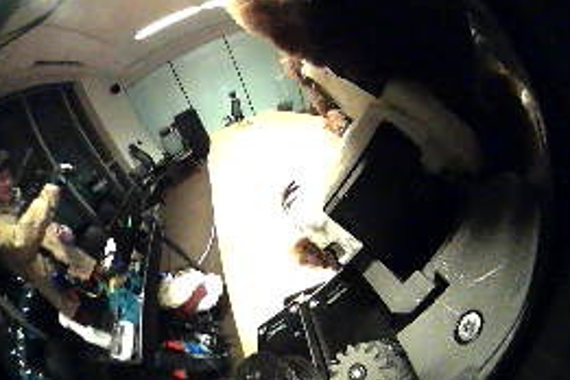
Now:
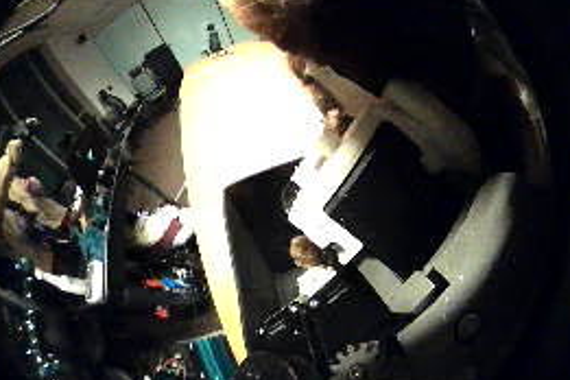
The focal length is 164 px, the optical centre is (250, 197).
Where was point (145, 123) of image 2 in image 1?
[171, 182]
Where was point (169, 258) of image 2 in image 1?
[192, 323]
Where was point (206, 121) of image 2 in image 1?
[237, 198]
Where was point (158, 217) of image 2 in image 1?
[182, 280]
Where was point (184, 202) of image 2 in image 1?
[209, 266]
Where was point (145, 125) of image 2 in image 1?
[171, 185]
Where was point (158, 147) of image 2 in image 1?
[184, 210]
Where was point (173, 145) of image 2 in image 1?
[198, 208]
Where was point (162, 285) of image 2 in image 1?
[184, 347]
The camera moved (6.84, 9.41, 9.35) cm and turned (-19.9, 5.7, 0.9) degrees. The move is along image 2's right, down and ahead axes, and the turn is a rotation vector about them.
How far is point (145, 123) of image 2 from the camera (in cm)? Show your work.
In image 1: (171, 182)
Lens distortion: too large to triangulate
Estimated depth ≈ 326.4 cm
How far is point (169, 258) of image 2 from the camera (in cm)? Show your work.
In image 1: (192, 323)
Lens distortion: too large to triangulate
Estimated depth ≈ 103.0 cm
